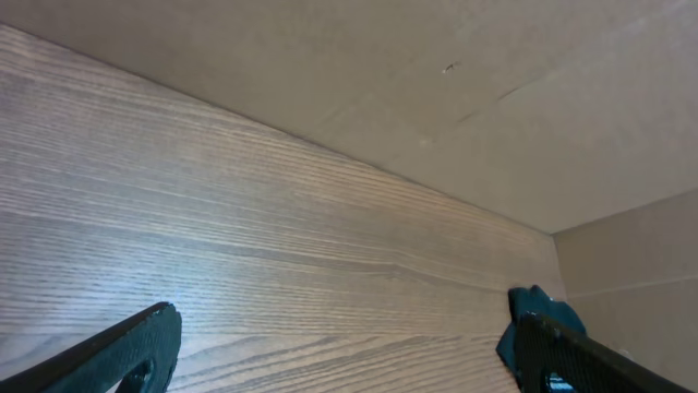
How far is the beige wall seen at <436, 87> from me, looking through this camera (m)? About 0.409 metres
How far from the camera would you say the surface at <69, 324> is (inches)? About 10.9 inches
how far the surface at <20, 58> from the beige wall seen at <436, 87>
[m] About 0.402 metres
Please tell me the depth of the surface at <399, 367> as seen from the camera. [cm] About 48.5 centimetres
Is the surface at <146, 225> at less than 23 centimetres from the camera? No
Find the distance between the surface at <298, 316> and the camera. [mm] About 409 millimetres
